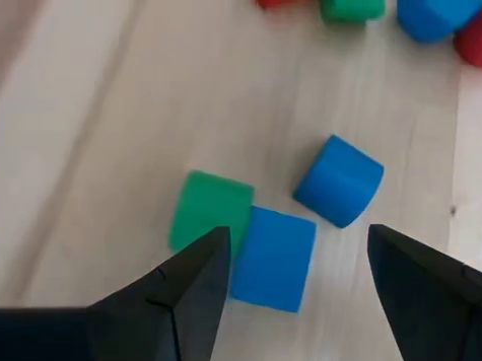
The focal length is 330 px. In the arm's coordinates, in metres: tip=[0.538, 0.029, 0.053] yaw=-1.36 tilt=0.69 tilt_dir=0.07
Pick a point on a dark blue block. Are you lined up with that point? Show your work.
Dark blue block: at (272, 263)
Where the gripper would land if lowered vertically: (286, 249)
Offset right in the picture ~ -0.005 m
Offset up in the picture ~ -0.005 m
Picture right, in the arm's axes = (cos(yaw), sin(yaw)) = (cos(-1.36), sin(-1.36)) = (0.209, -0.978)
Picture up, in the arm's axes = (-sin(yaw), cos(yaw)) = (0.978, 0.209)
Move = offset right * picture right + offset up * picture up = -0.005 * (0.209, -0.978) + (-0.005) * (0.978, 0.209) = (-0.006, 0.004) m
Goal = tip + move = (0.538, 0.029) + (-0.006, 0.004) = (0.532, 0.033) m
Length of the move = sqrt((-0.006)**2 + 0.004**2) = 0.007 m
Lined up (within 0.02 m)? 0.007 < 0.02, so yes
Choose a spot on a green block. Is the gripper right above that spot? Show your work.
Green block: at (216, 198)
Where the gripper would land if lowered vertically: (286, 249)
Offset right in the picture ~ -0.028 m
Offset up in the picture ~ 0.020 m
Picture right, in the arm's axes = (cos(yaw), sin(yaw)) = (cos(-1.36), sin(-1.36)) = (0.209, -0.978)
Picture up, in the arm's axes = (-sin(yaw), cos(yaw)) = (0.978, 0.209)
Move = offset right * picture right + offset up * picture up = -0.028 * (0.209, -0.978) + 0.020 * (0.978, 0.209) = (0.014, 0.032) m
Goal = tip + move = (0.538, 0.029) + (0.014, 0.032) = (0.552, 0.061) m
Length of the move = sqrt(0.014**2 + 0.032**2) = 0.035 m
Lined up (within 0.02 m)? 0.035 >= 0.02, so no
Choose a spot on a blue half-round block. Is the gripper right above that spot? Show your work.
Blue half-round block: at (338, 187)
Where the gripper would land if lowered vertically: (286, 249)
Offset right in the picture ~ 0.025 m
Offset up in the picture ~ 0.029 m
Picture right, in the arm's axes = (cos(yaw), sin(yaw)) = (cos(-1.36), sin(-1.36)) = (0.209, -0.978)
Picture up, in the arm's axes = (-sin(yaw), cos(yaw)) = (0.978, 0.209)
Move = offset right * picture right + offset up * picture up = 0.025 * (0.209, -0.978) + 0.029 * (0.978, 0.209) = (0.034, -0.018) m
Goal = tip + move = (0.538, 0.029) + (0.034, -0.018) = (0.572, 0.011) m
Length of the move = sqrt(0.034**2 + (-0.018)**2) = 0.038 m
Lined up (within 0.02 m)? 0.038 >= 0.02, so no
